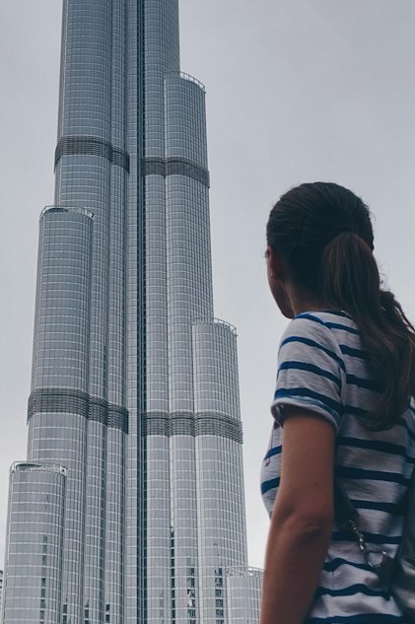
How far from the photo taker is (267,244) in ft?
8.46

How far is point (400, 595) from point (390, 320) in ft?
2.05

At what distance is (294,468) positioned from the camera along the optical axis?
2032mm

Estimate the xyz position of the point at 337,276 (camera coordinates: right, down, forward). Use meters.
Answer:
(0.29, -0.08, 2.41)

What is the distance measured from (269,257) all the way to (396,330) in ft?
1.31

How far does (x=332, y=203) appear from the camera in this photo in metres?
2.56

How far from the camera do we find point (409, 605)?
6.53ft

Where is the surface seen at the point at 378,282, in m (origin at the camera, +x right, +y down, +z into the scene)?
(0.38, -0.07, 2.44)

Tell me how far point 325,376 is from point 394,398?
0.15 metres

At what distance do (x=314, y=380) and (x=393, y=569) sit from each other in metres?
0.37

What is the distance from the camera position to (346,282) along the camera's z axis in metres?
2.41

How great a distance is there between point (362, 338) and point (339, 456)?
0.84 ft

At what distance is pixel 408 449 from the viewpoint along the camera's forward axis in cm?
222

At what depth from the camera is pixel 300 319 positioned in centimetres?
224

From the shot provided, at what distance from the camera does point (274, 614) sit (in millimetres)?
1958

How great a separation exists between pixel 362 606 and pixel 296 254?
2.83ft

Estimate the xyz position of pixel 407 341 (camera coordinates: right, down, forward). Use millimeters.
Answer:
(427, 60, 2338)

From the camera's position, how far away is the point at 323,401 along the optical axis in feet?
6.91
